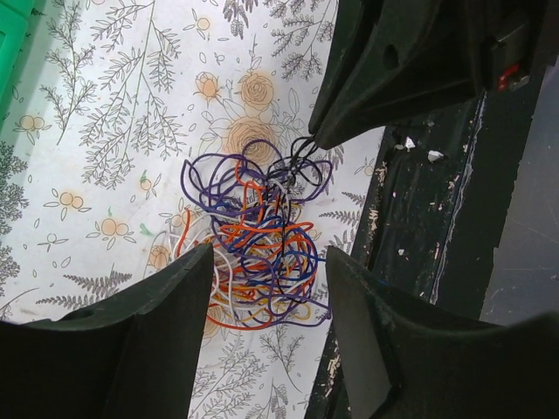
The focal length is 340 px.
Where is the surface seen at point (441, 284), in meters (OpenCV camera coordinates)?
(0.156, 0.066, 0.315)

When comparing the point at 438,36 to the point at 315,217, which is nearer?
the point at 438,36

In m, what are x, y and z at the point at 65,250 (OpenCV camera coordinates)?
(-0.157, 0.028, 0.257)

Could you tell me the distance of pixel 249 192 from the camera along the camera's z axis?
278 mm

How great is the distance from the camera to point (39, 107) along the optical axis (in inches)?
9.75

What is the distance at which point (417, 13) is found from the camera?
0.10 metres

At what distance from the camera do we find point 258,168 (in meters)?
0.27

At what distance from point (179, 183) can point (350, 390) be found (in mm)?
206

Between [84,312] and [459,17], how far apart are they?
0.436 feet

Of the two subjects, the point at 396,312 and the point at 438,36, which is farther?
the point at 438,36

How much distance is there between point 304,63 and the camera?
0.28 metres

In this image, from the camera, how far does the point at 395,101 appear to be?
0.509 ft

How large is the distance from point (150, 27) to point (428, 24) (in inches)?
8.99

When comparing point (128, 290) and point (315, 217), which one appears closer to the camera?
point (128, 290)

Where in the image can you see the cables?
(262, 236)

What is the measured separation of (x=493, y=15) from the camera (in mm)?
105

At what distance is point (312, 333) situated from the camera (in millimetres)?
296

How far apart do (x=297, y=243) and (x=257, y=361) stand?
0.354 feet
